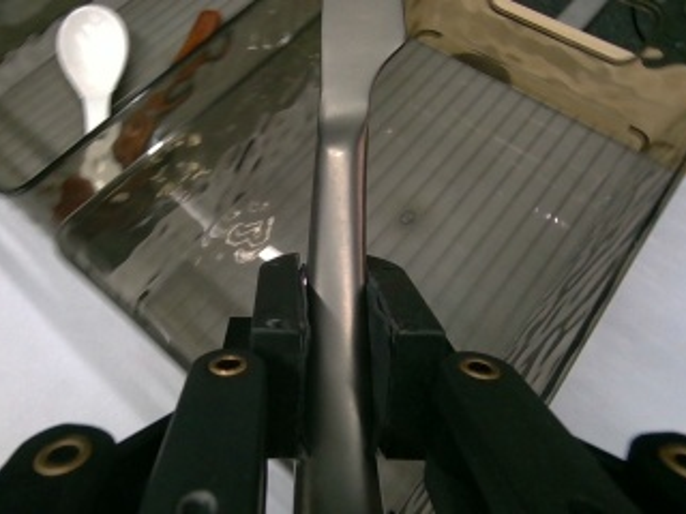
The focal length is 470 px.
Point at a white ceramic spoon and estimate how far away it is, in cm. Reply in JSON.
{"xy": [93, 35], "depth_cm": 28.7}
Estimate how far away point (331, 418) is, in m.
0.082
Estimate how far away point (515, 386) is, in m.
0.066
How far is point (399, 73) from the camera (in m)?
0.283
